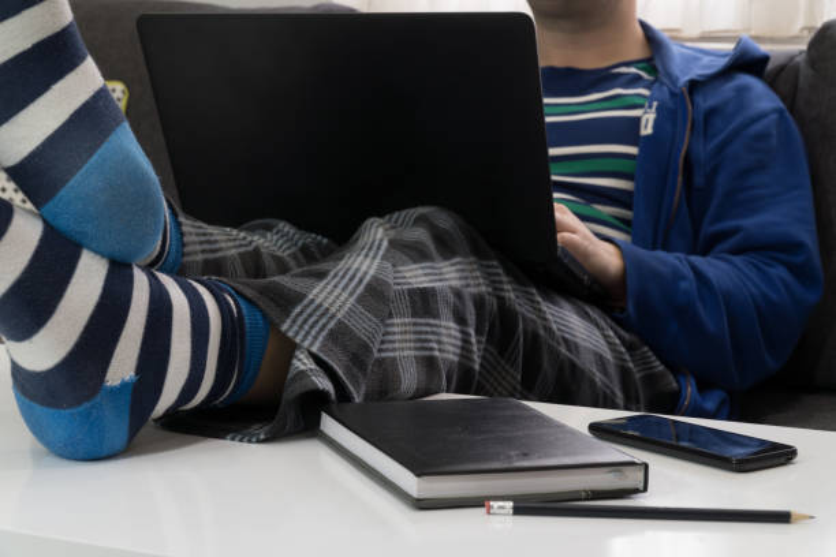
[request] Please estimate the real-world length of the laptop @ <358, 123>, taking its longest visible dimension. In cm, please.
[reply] approx. 36.0 cm
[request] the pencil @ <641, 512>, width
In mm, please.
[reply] approx. 7 mm
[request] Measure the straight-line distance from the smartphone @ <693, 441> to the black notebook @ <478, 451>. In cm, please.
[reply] approx. 17.4 cm
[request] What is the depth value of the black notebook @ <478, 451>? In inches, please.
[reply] approx. 35.5 in
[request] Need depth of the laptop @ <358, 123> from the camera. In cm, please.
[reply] approx. 125.8 cm
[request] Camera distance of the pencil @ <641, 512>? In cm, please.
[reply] approx. 86.0 cm
